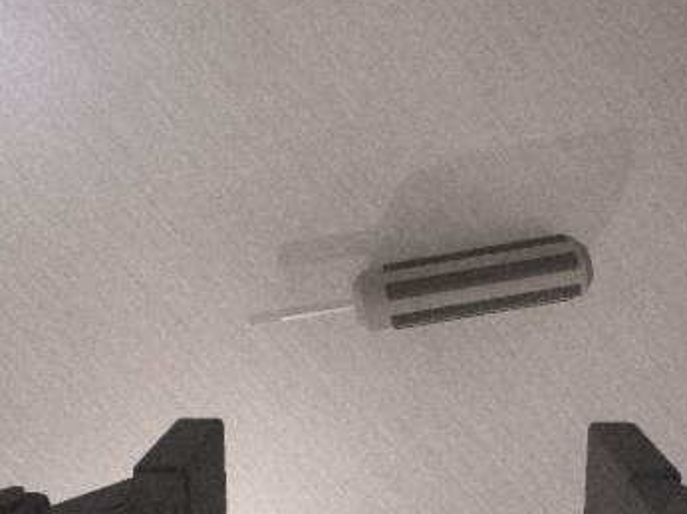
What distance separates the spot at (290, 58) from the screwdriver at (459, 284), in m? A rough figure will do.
About 0.09 metres.
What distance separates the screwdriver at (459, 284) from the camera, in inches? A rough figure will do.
5 inches, roughly.
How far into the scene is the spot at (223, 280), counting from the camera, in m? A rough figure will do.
Close to 0.17 metres.
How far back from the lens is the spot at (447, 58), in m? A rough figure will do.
Roughly 0.15 metres from the viewpoint.
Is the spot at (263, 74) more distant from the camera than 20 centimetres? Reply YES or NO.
NO
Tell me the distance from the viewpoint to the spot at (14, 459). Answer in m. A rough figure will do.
0.18 metres or so.
